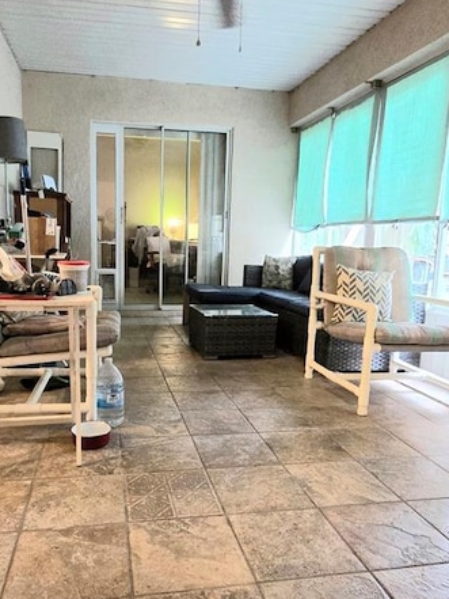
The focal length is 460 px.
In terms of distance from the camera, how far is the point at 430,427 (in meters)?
2.56

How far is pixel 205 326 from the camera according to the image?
12.4ft

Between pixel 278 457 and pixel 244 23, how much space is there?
3.70 m

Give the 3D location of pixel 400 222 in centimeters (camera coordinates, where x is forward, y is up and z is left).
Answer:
(408, 64, -146)

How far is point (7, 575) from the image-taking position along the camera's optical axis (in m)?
1.23

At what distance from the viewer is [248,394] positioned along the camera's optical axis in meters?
2.95

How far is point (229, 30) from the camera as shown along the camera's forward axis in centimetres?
427

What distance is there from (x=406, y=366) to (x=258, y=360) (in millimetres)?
1110

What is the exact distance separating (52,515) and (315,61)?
500 cm

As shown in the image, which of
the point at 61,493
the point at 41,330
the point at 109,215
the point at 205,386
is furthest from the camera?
the point at 109,215

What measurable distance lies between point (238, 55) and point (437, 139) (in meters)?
2.27

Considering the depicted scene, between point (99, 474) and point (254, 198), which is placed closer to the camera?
point (99, 474)

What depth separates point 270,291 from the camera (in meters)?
4.88

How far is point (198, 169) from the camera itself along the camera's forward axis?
6.11 meters

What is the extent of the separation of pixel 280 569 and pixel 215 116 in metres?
5.43

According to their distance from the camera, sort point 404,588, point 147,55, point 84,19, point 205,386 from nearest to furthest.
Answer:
point 404,588 → point 205,386 → point 84,19 → point 147,55

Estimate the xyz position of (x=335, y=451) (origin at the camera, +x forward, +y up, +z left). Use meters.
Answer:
(2.18, -0.72, -0.51)

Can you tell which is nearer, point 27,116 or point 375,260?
point 375,260

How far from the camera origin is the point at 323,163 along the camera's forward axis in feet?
17.7

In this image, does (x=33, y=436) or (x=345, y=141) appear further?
(x=345, y=141)

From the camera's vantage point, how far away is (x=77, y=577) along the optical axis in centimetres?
124

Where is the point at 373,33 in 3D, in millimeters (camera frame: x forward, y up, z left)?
(4251, 2284, -1265)

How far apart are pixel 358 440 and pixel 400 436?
0.80 ft
